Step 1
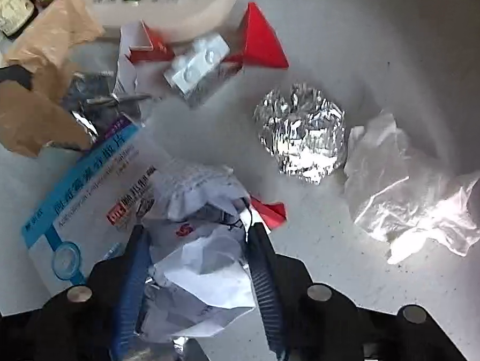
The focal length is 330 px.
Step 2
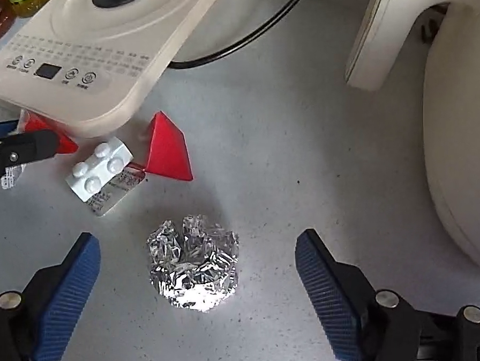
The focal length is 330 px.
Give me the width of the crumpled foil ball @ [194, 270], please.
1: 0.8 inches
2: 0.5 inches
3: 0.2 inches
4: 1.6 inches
4
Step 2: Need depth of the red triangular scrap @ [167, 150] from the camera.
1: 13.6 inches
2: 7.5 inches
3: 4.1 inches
2
